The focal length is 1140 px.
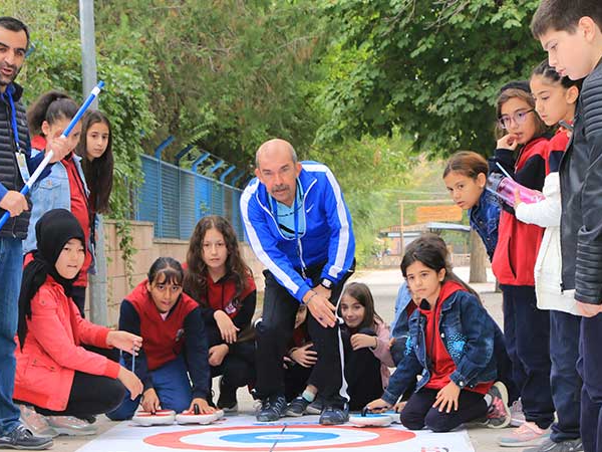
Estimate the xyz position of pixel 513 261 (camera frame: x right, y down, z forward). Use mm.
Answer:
(1064, 179, 5788)

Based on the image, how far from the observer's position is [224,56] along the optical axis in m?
22.2

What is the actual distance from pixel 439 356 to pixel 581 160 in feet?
9.39

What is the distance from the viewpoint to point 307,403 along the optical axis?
6979 millimetres

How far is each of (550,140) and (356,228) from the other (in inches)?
1916

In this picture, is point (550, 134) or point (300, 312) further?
point (300, 312)

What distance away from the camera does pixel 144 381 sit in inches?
275

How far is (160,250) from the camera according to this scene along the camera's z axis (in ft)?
62.2

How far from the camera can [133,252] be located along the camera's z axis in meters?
15.4

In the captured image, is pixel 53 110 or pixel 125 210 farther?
pixel 125 210

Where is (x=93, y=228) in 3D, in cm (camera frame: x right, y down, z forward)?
(-133, 2, 730)

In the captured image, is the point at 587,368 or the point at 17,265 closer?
the point at 587,368

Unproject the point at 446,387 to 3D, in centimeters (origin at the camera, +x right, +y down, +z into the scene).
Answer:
(78, 86, 615)

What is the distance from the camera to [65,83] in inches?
535

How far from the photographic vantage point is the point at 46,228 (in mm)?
6255

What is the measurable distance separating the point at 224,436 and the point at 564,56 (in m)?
3.20

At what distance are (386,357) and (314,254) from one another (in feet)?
2.55

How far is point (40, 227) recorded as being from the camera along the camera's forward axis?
6.31 metres

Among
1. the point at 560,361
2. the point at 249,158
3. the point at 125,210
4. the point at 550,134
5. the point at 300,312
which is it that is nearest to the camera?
the point at 560,361

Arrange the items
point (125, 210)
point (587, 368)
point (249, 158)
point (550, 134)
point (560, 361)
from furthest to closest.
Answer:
point (249, 158), point (125, 210), point (550, 134), point (560, 361), point (587, 368)

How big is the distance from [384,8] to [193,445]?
55.8 ft

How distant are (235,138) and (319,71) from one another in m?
3.33

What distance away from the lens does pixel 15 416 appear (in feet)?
19.2
